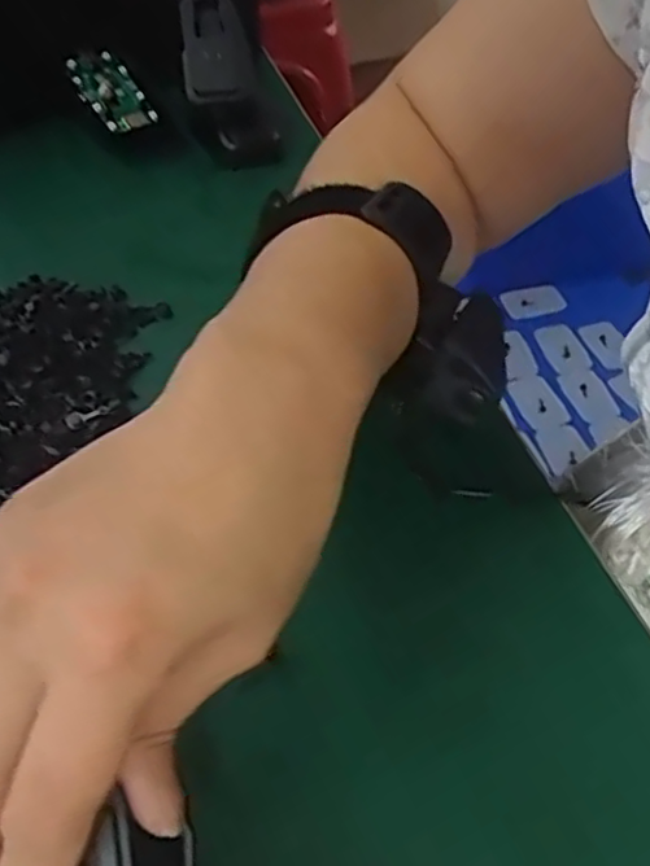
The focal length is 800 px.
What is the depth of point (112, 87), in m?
0.47
